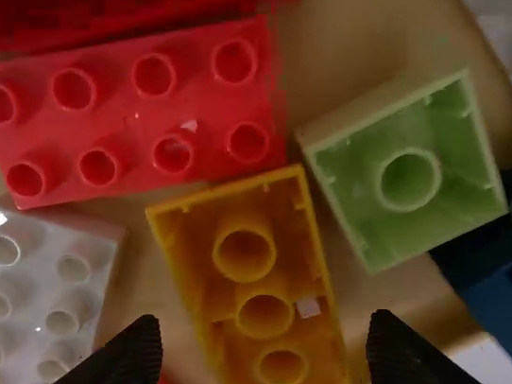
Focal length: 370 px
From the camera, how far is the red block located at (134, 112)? About 7.8 cm.
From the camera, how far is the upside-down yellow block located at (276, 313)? About 8.9 cm.
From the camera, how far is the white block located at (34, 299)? About 9.5 cm.
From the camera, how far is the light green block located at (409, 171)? About 7.9 cm.
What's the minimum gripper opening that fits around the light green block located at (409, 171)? About 3.2 cm.
